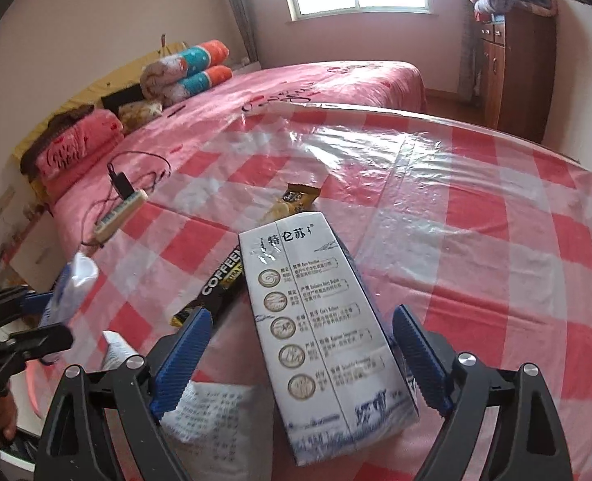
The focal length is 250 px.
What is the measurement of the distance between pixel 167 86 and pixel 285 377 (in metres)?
2.073

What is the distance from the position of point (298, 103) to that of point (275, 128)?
6.7 cm

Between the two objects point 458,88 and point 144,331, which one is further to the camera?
point 458,88

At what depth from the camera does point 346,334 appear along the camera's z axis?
0.103 m

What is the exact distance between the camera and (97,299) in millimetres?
203

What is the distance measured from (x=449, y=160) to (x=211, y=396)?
277 mm

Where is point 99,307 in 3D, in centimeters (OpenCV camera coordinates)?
(-20.4, 6.8, 19.5)

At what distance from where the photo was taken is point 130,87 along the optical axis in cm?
148.4

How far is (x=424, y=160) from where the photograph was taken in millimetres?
222

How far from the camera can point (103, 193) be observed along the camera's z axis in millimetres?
720

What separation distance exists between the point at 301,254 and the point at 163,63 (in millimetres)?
1959

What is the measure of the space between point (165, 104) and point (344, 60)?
1745 millimetres

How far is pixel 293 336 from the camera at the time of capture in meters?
0.107

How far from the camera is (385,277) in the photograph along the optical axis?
15.3cm

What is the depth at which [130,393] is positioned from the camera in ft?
0.174

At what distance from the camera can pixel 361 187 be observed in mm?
214

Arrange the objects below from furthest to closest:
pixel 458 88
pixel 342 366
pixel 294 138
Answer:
pixel 458 88 → pixel 294 138 → pixel 342 366

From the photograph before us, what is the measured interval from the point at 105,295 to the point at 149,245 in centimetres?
7.5

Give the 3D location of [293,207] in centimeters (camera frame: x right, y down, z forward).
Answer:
(-0.2, -2.7, 20.3)

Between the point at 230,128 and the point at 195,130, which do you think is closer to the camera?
the point at 230,128

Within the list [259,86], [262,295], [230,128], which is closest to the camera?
[262,295]

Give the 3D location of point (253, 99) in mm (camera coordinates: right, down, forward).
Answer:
(-176, -563, 888)

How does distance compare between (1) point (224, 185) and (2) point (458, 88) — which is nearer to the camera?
(1) point (224, 185)
